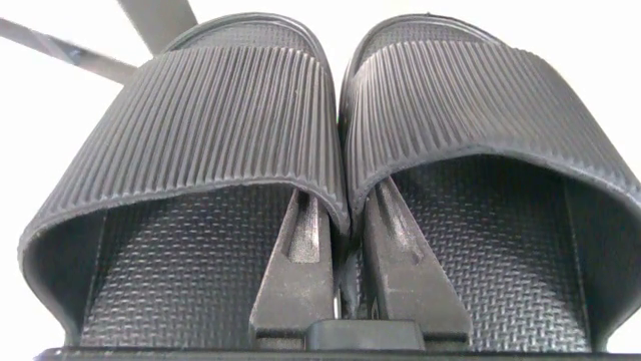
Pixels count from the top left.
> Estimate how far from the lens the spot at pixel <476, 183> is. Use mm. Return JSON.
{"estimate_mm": 118}
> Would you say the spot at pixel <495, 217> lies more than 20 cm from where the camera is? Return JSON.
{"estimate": false}
